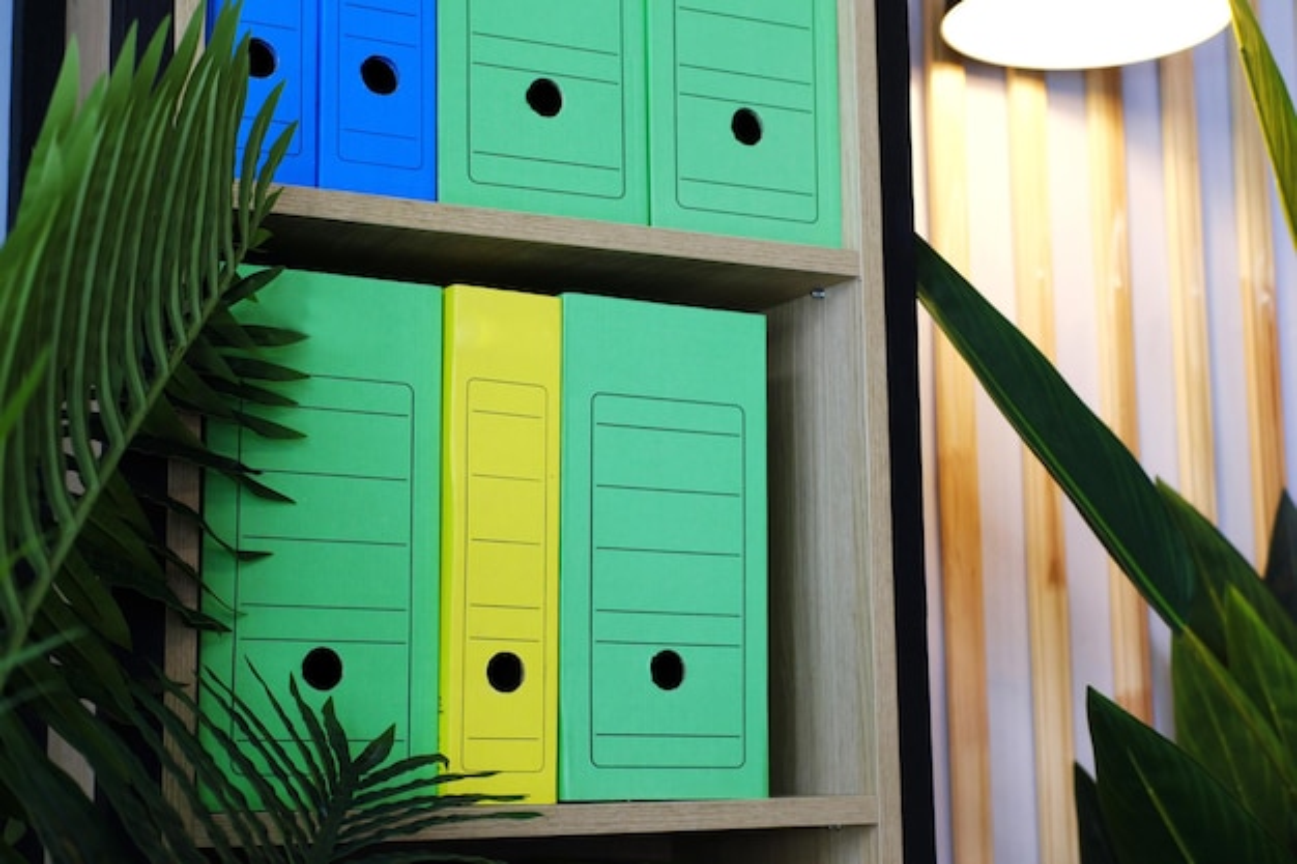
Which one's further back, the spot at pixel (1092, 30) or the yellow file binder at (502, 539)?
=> the spot at pixel (1092, 30)
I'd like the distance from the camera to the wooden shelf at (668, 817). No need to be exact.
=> 1.6 m
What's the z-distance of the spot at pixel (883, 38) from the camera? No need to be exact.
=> 1.8 m
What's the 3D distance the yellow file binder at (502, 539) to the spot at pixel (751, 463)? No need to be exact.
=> 0.2 m
